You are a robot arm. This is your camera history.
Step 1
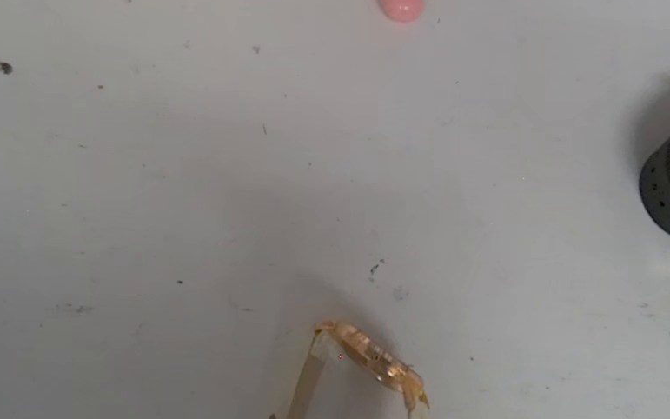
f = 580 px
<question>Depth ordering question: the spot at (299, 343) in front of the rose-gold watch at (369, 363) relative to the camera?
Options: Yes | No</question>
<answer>No</answer>
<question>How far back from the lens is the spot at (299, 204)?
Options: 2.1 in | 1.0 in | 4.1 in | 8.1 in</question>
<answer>8.1 in</answer>
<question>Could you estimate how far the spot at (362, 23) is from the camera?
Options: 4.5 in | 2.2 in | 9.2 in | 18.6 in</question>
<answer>9.2 in</answer>
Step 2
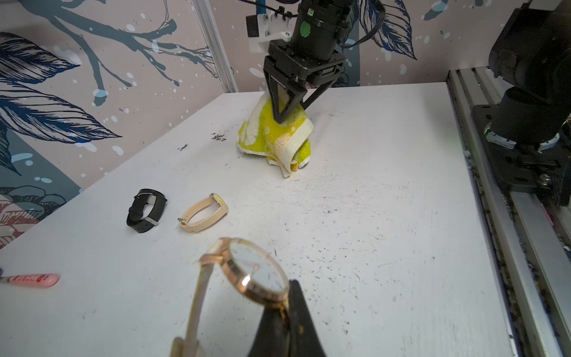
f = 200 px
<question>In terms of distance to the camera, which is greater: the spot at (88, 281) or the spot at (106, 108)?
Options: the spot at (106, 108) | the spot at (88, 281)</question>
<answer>the spot at (106, 108)</answer>
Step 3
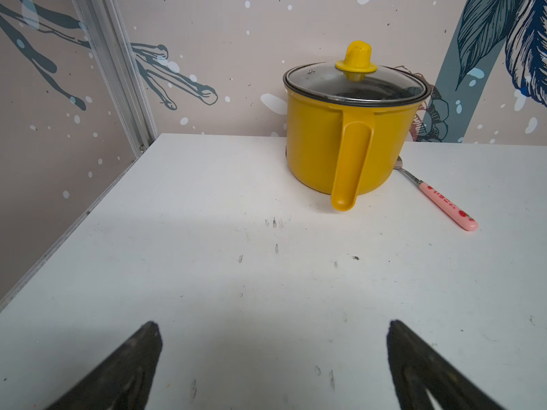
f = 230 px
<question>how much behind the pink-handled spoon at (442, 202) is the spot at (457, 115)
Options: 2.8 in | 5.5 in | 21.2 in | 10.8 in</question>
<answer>5.5 in</answer>
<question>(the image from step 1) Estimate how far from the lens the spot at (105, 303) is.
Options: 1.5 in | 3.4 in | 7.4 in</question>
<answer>7.4 in</answer>
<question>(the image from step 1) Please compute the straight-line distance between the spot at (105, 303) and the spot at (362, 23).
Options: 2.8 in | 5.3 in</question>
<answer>5.3 in</answer>
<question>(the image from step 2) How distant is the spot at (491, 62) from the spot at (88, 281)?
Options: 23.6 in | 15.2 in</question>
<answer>23.6 in</answer>
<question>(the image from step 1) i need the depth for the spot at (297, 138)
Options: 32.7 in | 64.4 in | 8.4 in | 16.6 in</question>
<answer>8.4 in</answer>
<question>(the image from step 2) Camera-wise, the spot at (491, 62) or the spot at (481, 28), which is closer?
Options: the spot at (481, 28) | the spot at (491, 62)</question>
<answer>the spot at (491, 62)</answer>
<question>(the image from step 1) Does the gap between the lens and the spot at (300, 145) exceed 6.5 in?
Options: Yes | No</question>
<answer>Yes</answer>
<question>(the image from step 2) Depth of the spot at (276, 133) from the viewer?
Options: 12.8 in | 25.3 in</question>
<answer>12.8 in</answer>
